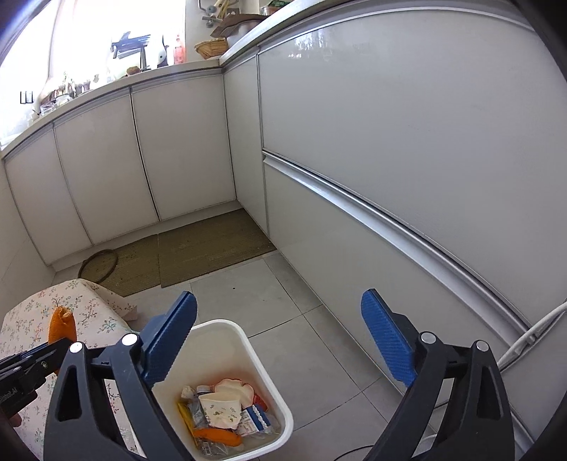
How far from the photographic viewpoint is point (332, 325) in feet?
1.913

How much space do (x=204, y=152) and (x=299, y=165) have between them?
599 millimetres

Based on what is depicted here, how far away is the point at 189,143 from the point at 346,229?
777 mm

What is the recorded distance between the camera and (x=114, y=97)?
0.553m

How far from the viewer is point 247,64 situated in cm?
51.0

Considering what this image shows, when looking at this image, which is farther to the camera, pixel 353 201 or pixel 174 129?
pixel 174 129

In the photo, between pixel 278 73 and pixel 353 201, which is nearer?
pixel 353 201

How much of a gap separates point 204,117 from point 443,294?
974 mm

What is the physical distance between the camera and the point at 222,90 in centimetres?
76.4

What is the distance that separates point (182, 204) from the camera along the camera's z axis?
37.63 inches

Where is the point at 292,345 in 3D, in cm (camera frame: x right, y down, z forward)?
(3.6, 30.1, 53.9)

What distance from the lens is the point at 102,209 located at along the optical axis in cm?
75.4

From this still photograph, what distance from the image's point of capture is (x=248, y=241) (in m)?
0.926

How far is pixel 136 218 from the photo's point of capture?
871 millimetres

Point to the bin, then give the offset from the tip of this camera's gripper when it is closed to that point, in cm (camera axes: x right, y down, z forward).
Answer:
[245,340], offset (-5.1, 12.0, 16.4)

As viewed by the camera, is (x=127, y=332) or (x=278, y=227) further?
(x=278, y=227)

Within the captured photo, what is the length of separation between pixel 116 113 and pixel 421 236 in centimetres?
103.5

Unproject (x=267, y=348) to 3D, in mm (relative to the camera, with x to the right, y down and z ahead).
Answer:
(-32, 308, 535)
